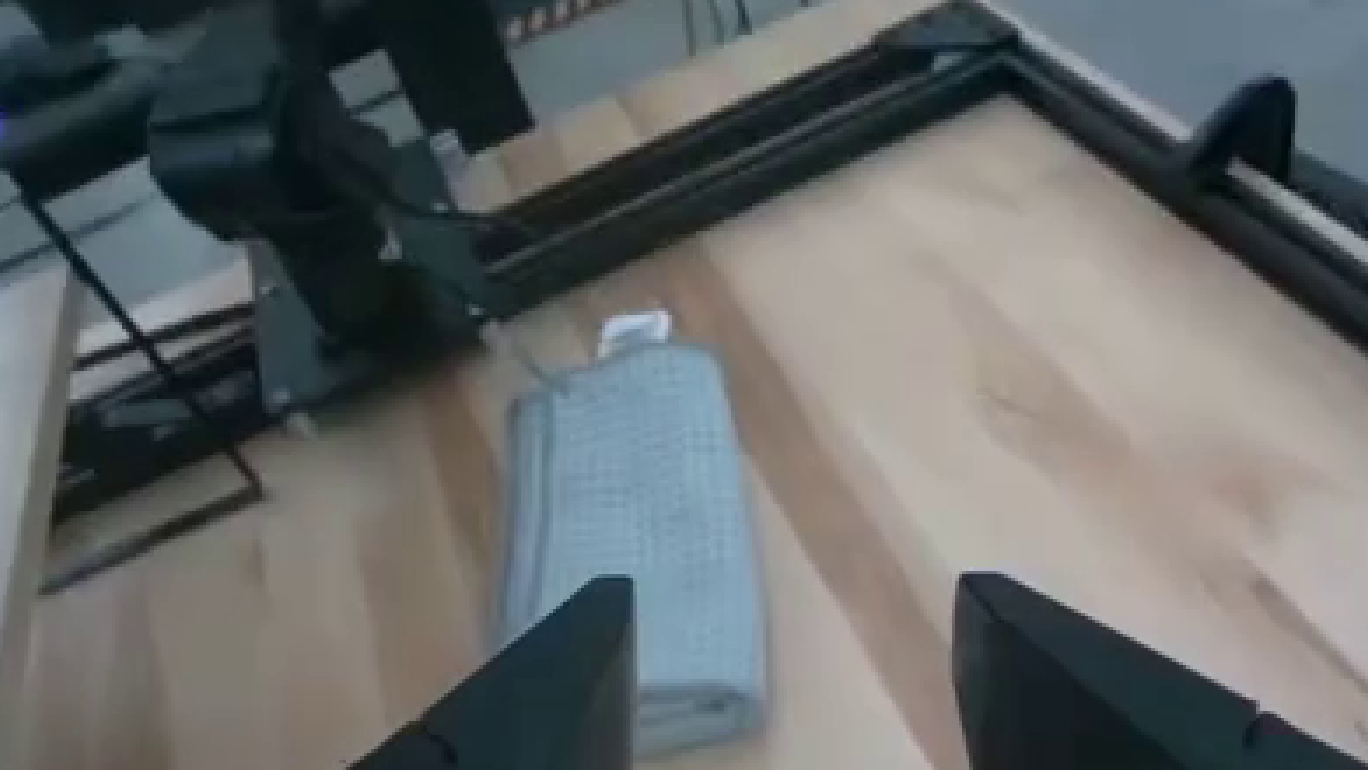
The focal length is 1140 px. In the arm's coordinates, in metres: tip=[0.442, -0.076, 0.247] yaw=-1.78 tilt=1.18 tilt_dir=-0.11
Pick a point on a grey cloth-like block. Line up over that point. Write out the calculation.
Grey cloth-like block: pixel (631, 505)
Where the gripper would land: below the picture
Error right in the picture ≈ -0.094 m
Error up in the picture ≈ 0.244 m
Picture right, in the arm's axes = (cos(yaw), sin(yaw)) = (cos(-1.78), sin(-1.78)) = (-0.208, -0.978)
Picture up, in the arm's axes = (-sin(yaw), cos(yaw)) = (0.978, -0.208)
Move = error right · picture right + error up · picture up = -0.094 · (-0.208, -0.978) + 0.244 · (0.978, -0.208) = (0.258, 0.041) m
Goal = tip + move = (0.442, -0.076) + (0.258, 0.041) = (0.700, -0.035) m
Length of the move = √(0.258² + 0.041²) = 0.261 m
Lined up to begin with (within 0.02 m)? 0.261 ≥ 0.02, so no
